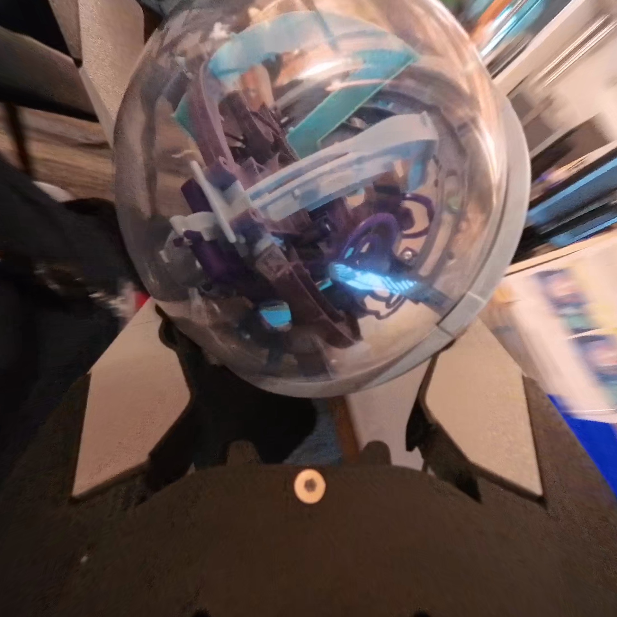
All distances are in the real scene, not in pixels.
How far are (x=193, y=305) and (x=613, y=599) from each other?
0.364 ft

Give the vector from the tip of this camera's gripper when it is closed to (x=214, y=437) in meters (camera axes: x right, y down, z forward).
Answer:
(-0.114, 0.172, 0.164)

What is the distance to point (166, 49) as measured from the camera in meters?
0.07

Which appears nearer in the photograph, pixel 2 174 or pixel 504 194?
pixel 504 194

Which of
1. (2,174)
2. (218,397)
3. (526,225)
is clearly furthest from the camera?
(526,225)

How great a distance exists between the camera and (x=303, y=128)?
69mm

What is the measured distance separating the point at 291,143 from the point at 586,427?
1.946ft

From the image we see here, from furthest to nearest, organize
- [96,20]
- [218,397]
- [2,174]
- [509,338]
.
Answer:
[509,338], [218,397], [2,174], [96,20]

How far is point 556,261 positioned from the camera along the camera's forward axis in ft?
1.60

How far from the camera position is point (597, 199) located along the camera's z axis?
68.9cm

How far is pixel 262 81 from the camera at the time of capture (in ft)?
0.23

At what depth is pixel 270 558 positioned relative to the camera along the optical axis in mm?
41

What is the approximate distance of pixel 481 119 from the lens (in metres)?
0.07

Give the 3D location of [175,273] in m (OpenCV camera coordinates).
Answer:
(-0.045, -0.012, 0.086)

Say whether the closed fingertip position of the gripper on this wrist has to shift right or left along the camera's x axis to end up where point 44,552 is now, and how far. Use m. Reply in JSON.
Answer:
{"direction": "left", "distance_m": 0.045}

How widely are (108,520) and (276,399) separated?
394 millimetres

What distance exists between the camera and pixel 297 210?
2.78 inches

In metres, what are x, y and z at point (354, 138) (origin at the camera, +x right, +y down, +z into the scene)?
(0.012, -0.044, 0.067)

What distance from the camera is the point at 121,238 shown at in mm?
289

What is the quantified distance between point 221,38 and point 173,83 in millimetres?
18

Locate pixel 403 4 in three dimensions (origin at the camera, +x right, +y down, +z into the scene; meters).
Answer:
(0.025, -0.081, 0.069)

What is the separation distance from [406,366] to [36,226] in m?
0.25

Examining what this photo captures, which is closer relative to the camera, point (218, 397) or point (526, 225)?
point (218, 397)

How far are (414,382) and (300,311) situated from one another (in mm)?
290

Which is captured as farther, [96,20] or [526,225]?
[526,225]

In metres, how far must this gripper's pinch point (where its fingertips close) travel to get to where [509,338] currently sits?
0.58

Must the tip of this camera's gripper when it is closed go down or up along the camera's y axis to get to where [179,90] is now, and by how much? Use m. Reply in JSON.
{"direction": "up", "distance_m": 0.047}
